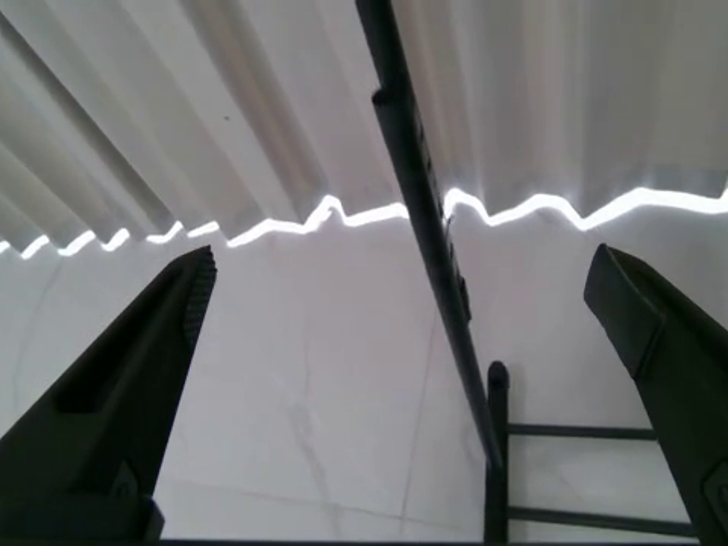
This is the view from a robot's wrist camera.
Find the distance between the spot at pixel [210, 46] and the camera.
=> Roughly 0.924m.
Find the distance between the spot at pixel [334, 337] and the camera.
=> Roughly 1.075m.
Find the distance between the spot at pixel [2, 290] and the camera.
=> Roughly 1.536m.
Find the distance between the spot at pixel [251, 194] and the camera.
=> Roughly 1.268m.
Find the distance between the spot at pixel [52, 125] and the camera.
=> Roughly 1.141m.
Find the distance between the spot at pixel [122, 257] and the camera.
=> Roughly 1.444m.
